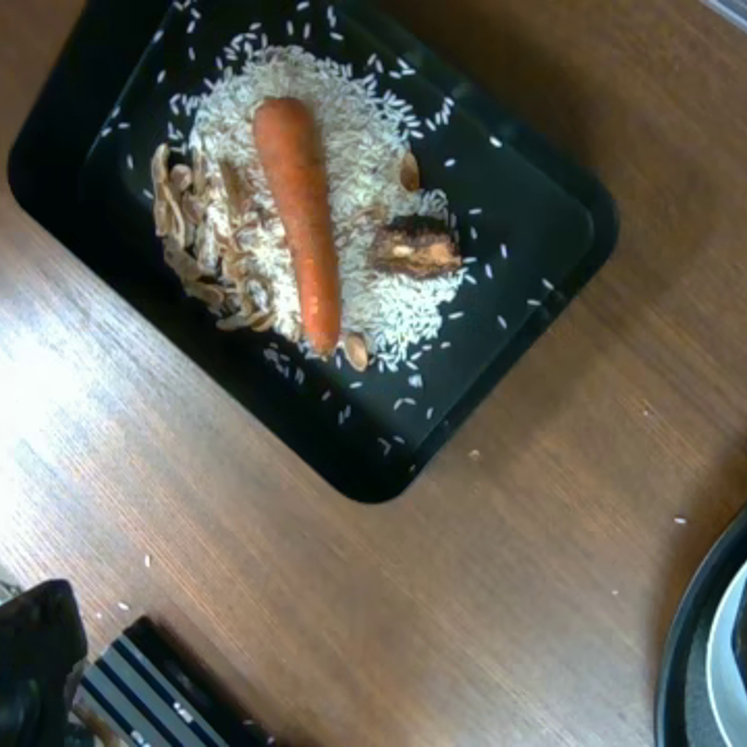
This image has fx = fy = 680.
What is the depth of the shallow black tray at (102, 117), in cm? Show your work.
Real span ≈ 19.5 cm
Opposite edges: (169, 335), (422, 48)
Span in the image = √((422 - 169)² + (335 - 48)²) = 383 px
Distance from the camera = focal length × real span / span in the image = 680 × 19.5 / 383 = 34.6 cm
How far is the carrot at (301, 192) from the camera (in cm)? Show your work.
Real span ≈ 11.7 cm
Opposite edges: (277, 98), (338, 335)
Span in the image = √((338 - 277)² + (335 - 98)²) = 245 px
Distance from the camera = focal length × real span / span in the image = 680 × 11.7 / 245 = 32.5 cm
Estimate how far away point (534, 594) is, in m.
0.36
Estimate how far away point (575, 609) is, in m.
0.35
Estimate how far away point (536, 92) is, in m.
0.32
